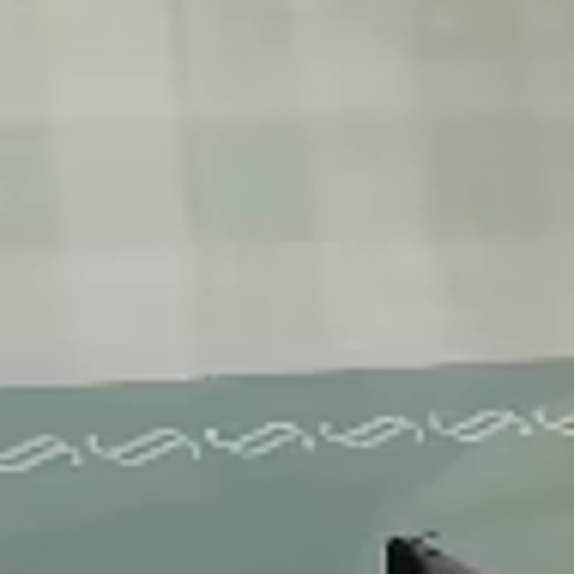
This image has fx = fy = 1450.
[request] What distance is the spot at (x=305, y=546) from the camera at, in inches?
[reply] about 16.3 in
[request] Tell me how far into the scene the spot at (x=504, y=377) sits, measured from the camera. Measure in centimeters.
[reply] about 45.0 cm
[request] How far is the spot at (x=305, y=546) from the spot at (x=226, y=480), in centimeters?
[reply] about 3.0 cm
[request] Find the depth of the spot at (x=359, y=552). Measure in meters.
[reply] about 0.420 m
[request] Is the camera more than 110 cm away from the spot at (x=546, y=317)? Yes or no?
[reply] no
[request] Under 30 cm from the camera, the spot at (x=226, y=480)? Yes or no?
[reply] no
